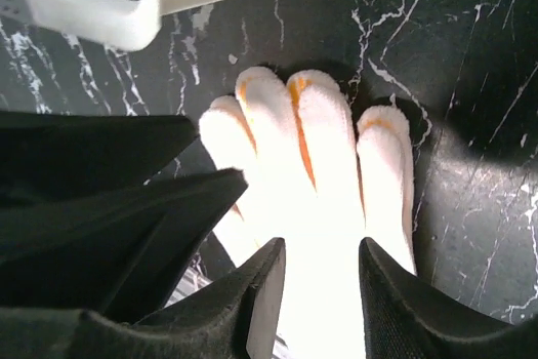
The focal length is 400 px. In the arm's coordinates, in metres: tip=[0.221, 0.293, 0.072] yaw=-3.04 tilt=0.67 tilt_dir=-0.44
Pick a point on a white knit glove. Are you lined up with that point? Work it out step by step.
White knit glove: at (288, 135)
Going straight down, the gripper lands at: (374, 200)
Gap right in the picture: about -0.046 m
Gap up in the picture: about 0.020 m
Picture right, in the arm's axes = (cos(yaw), sin(yaw)) = (cos(-3.04), sin(-3.04)) = (-0.995, -0.101)
Picture up, in the arm's axes = (-sin(yaw), cos(yaw)) = (0.101, -0.995)
Move = gap right * picture right + gap up * picture up = -0.046 * (-0.995, -0.101) + 0.020 * (0.101, -0.995) = (0.048, -0.015) m
Target = tip + move = (0.221, 0.293) + (0.048, -0.015) = (0.269, 0.278) m
Length of the move = sqrt(0.048^2 + (-0.015)^2) = 0.050 m
Lined up (within 0.02 m)? 0.050 >= 0.02, so no
